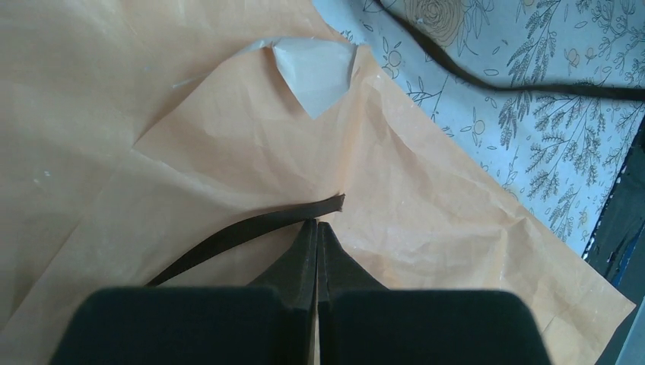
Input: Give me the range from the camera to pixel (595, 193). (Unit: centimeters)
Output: About 27.2 cm.
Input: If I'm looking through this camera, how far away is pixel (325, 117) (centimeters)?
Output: About 14.4 cm.
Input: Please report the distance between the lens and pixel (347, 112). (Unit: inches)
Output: Roughly 5.8 in.
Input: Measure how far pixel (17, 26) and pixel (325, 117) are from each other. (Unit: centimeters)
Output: The distance is about 11.4 cm.
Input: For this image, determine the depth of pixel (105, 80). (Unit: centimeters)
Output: It's about 12.2 cm away.
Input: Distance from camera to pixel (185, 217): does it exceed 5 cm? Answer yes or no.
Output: yes
